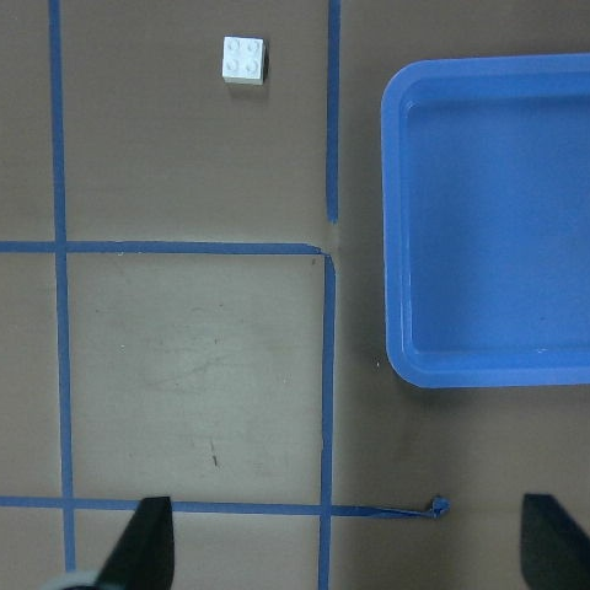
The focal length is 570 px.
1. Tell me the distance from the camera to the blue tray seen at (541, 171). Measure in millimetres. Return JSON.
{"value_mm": 483}
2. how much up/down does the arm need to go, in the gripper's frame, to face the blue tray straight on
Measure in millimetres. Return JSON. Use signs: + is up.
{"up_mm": 129}
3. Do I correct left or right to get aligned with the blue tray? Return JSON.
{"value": "right"}
